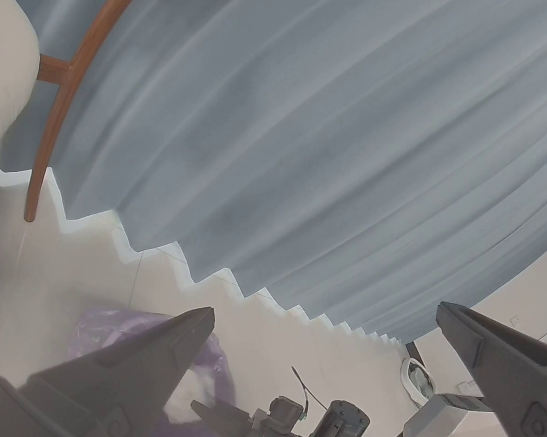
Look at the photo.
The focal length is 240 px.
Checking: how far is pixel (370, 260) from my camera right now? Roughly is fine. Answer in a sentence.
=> From the lens, pixel (370, 260) is about 85 centimeters away.
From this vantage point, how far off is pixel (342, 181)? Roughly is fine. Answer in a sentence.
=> Measured from the camera, pixel (342, 181) is 53 centimeters away.
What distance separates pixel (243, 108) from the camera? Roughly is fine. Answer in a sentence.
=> Relative to the camera, pixel (243, 108) sits at a depth of 43 centimeters.
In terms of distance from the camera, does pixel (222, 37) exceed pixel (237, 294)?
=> No
